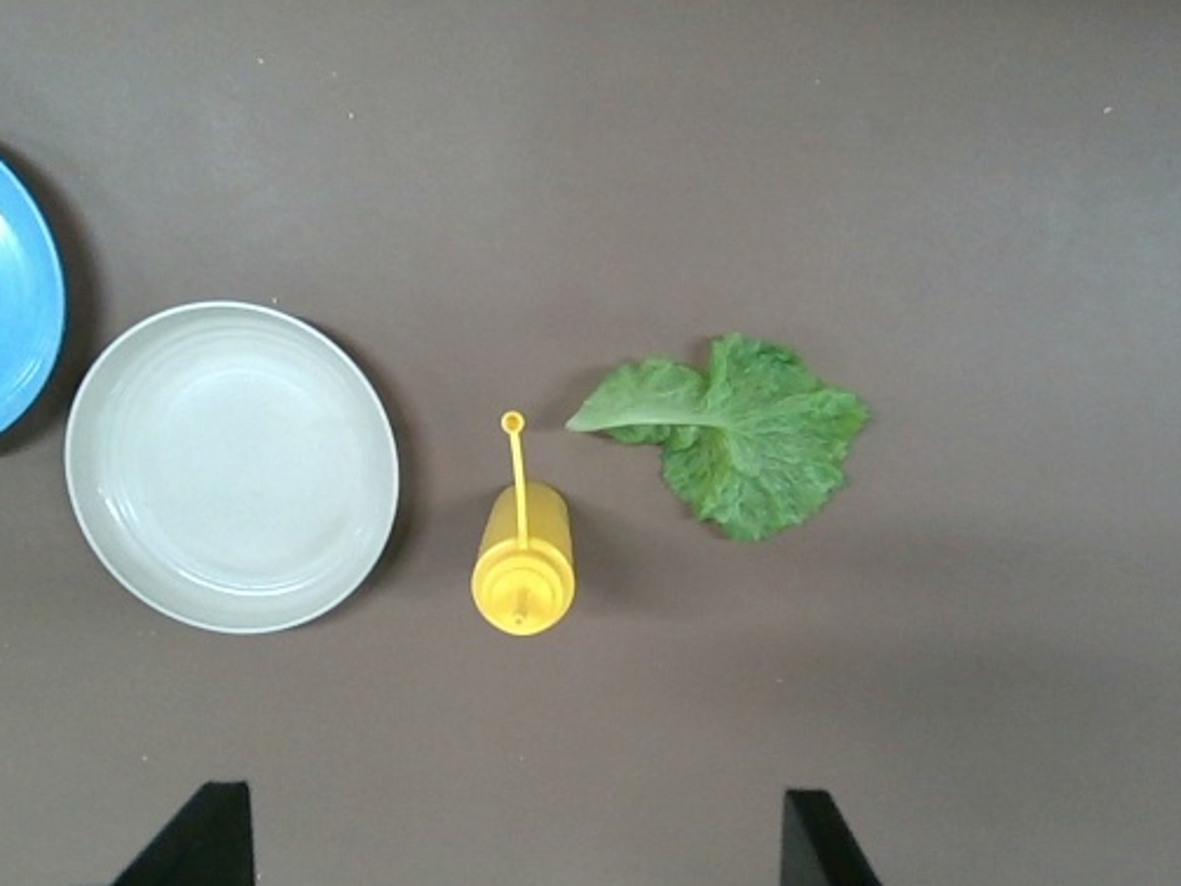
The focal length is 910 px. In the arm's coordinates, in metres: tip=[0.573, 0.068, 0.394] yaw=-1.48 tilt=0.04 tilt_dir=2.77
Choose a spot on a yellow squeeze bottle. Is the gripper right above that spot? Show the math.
Yellow squeeze bottle: at (523, 568)
Where the gripper would land: (573, 476)
Error right in the picture ≈ -0.020 m
Error up in the picture ≈ -0.019 m
Picture right, in the arm's axes = (cos(yaw), sin(yaw)) = (cos(-1.48), sin(-1.48)) = (0.091, -0.996)
Picture up, in the arm's axes = (-sin(yaw), cos(yaw)) = (0.996, 0.091)
Move = error right × picture right + error up × picture up = -0.020 × (0.091, -0.996) + (-0.019) × (0.996, 0.091) = (-0.021, 0.018) m
Goal = tip + move = (0.573, 0.068) + (-0.021, 0.018) = (0.552, 0.086) m
Length of the move = √((-0.021)² + 0.018²) = 0.028 m
Lined up (within 0.02 m)? 0.028 ≥ 0.02, so no
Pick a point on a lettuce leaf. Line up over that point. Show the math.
Lettuce leaf: at (753, 434)
Where the gripper would land: (573, 476)
Error right in the picture ≈ 0.106 m
Error up in the picture ≈ 0.026 m
Picture right, in the arm's axes = (cos(yaw), sin(yaw)) = (cos(-1.48), sin(-1.48)) = (0.091, -0.996)
Picture up, in the arm's axes = (-sin(yaw), cos(yaw)) = (0.996, 0.091)
Move = error right × picture right + error up × picture up = 0.106 × (0.091, -0.996) + 0.026 × (0.996, 0.091) = (0.036, -0.103) m
Goal = tip + move = (0.573, 0.068) + (0.036, -0.103) = (0.609, -0.035) m
Length of the move = √(0.036² + (-0.103)²) = 0.109 m
Lined up to begin with (within 0.02 m)? 0.109 ≥ 0.02, so no
